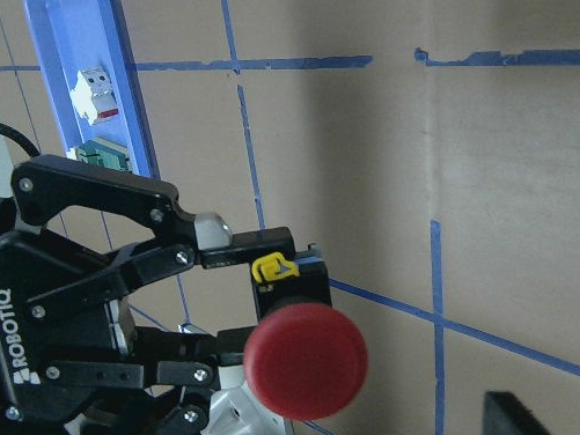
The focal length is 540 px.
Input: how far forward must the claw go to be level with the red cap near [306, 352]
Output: 0.7 centimetres forward.
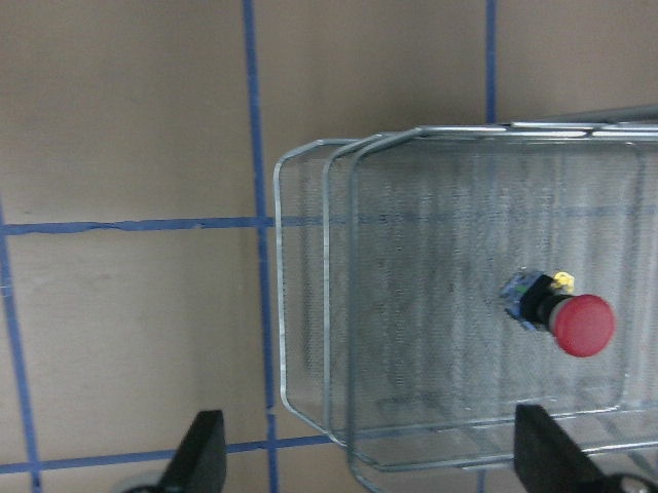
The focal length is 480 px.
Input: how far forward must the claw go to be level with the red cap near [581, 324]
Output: 12.5 centimetres forward.
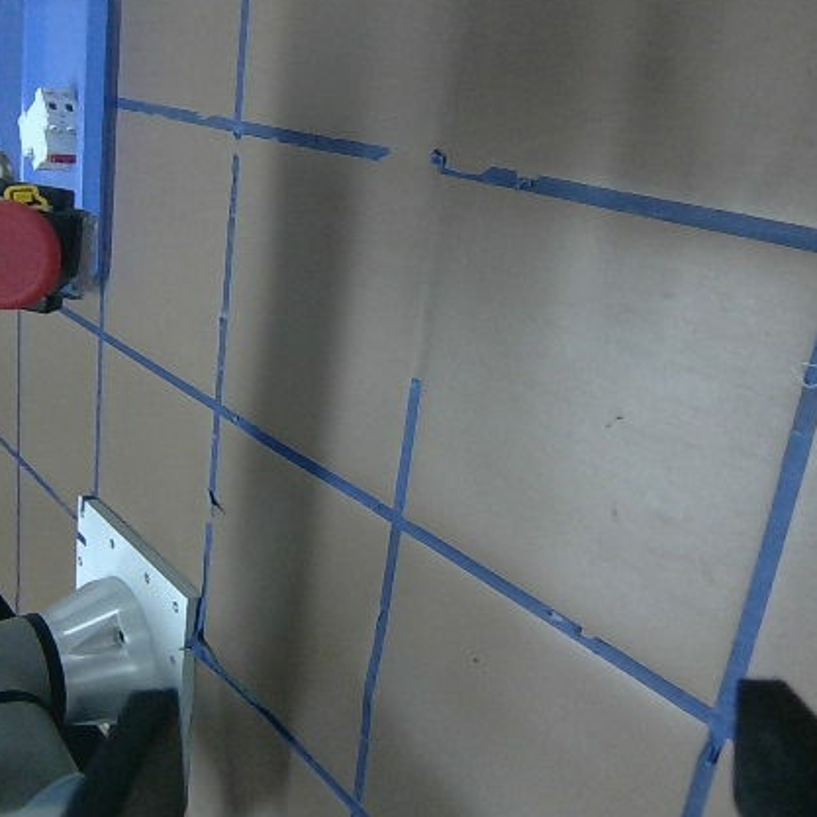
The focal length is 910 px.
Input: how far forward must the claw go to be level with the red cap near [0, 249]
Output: 21.1 centimetres forward.
